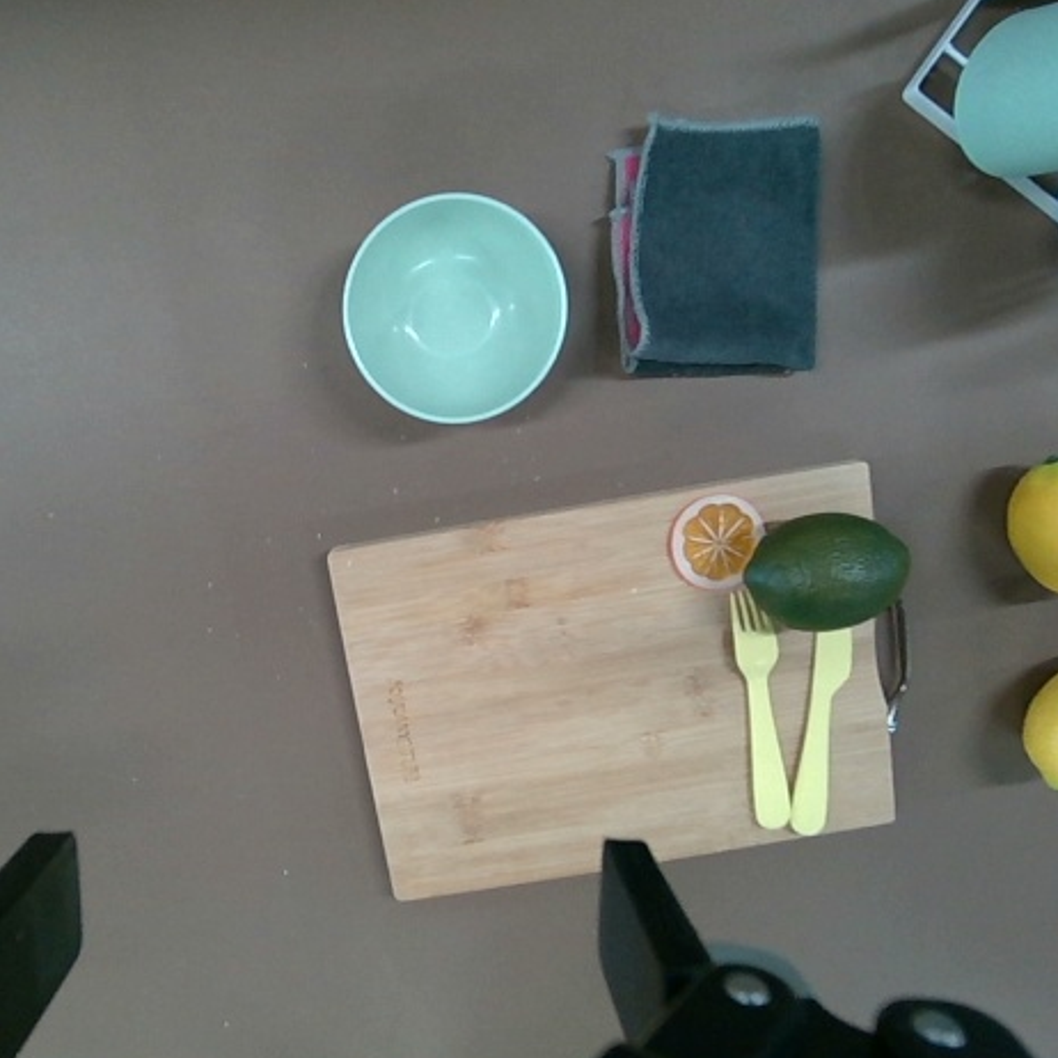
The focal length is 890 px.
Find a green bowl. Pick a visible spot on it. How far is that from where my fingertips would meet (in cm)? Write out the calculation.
Where the fingertips would meet: at (347, 860), depth ~ 16.4 cm
Green bowl: at (454, 310), depth ~ 51.4 cm
Forward = object depth - fingertip depth = 51.4 - 16.4 = 35.0 cm
Right of the fingertips ~ 3.9 cm
Down from the fingertips ~ -19.1 cm
Straight-line distance = sqrt(forward**2 + right**2 + down**2) = sqrt(35.0**2 + 3.9**2 + (-19.1)**2) = 40.1 cm
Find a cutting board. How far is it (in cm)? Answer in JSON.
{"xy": [550, 699], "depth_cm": 55.4}
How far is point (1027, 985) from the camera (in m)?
0.60
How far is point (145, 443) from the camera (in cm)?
54.3
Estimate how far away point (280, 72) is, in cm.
50.5
